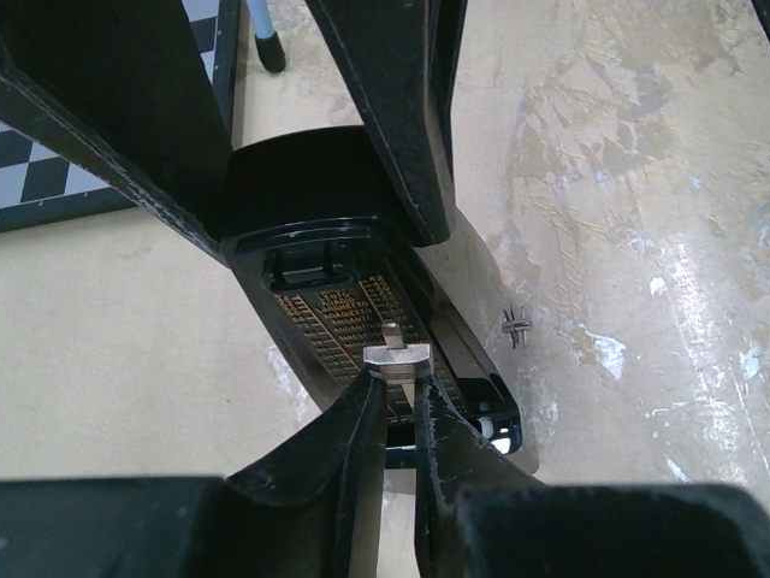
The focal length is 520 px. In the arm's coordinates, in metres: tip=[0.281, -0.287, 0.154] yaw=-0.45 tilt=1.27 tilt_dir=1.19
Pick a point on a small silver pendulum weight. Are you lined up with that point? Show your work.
Small silver pendulum weight: pixel (397, 359)
Spot straight below the gripper: (400, 378)
Error right in the picture ~ 0.004 m
Error up in the picture ~ 0.001 m
Picture right, in the arm's axes = (cos(yaw), sin(yaw)) = (cos(-0.45), sin(-0.45)) = (0.900, -0.435)
Picture up, in the arm's axes = (-sin(yaw), cos(yaw)) = (0.435, 0.900)
Move = error right * picture right + error up * picture up = 0.004 * (0.900, -0.435) + 0.001 * (0.435, 0.900) = (0.004, -0.001) m
Target = tip + move = (0.281, -0.287) + (0.004, -0.001) = (0.285, -0.288) m
Length of the move = sqrt(0.004**2 + (-0.001)**2) = 0.004 m
Lined up (within 0.02 m)? 0.004 < 0.02, so yes
